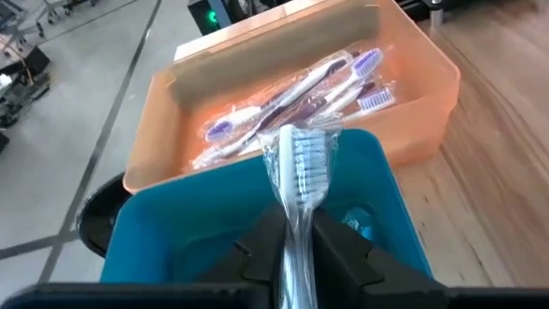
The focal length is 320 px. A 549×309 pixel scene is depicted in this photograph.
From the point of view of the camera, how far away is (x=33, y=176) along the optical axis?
219.4 centimetres

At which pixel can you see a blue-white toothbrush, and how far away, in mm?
(300, 174), 107 mm

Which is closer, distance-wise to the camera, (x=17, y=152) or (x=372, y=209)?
(x=372, y=209)

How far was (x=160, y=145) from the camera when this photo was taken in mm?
315

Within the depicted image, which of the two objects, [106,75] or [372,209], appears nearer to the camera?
[372,209]

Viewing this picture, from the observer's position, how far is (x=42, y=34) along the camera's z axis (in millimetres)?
4432

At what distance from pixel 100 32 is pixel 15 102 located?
4.248 feet

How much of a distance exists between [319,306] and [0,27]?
5444 millimetres

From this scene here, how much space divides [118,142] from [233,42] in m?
2.002

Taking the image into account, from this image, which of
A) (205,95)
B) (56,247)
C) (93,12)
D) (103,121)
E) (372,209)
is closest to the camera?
(372,209)

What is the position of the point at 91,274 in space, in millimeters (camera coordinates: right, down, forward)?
(-844, 552, 1430)

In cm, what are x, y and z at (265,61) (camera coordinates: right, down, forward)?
(-1.1, -10.8, 37.9)

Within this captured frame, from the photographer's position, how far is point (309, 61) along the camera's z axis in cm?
37.1

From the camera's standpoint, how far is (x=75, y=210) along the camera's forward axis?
70.28 inches

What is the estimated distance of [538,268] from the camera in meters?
0.180

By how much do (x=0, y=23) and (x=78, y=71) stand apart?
1791 millimetres

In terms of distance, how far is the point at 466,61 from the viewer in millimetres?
306

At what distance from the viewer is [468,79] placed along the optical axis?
0.291 meters
